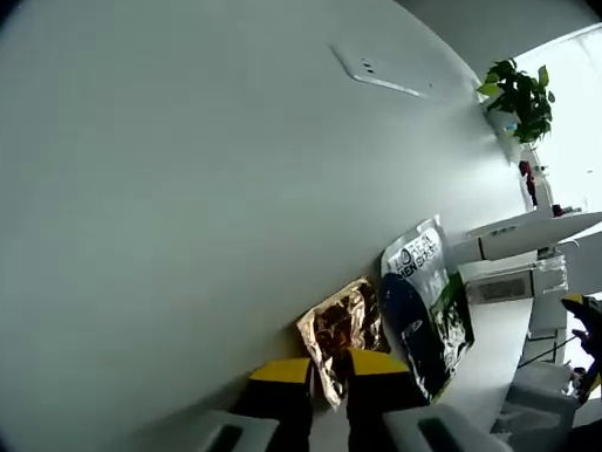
Identify whichever of point (477, 351) and point (457, 381) lies farther from the camera. Answer in a sentence.

Point (477, 351) lies farther out.

Given point (439, 73) and point (232, 217), return the one closer to the camera. Tell me briefly.

Point (232, 217), I think.

From point (232, 217), how far is point (308, 124)? Tell me briefly.

8.9cm

